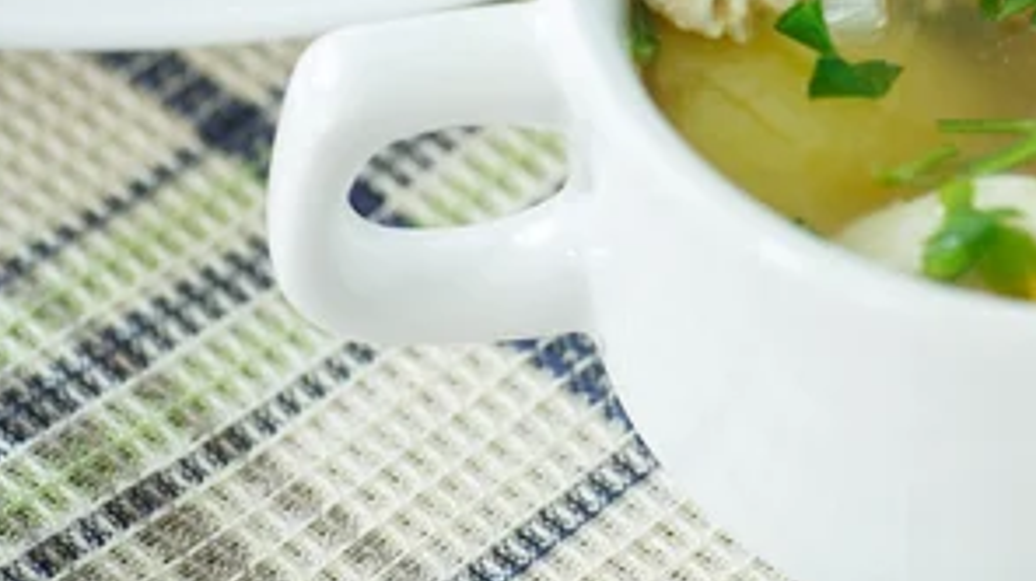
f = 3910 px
How wide is the bowl handle at (400, 260) from the gripper's point of view? In centimeters, please. Tell me briefly.
=> About 3.0 centimeters across.
Looking at this photo, what's the depth of the bowl handle at (400, 260)? In centimeters, please. Tell me briefly.
=> It's roughly 36.5 centimeters from the lens.
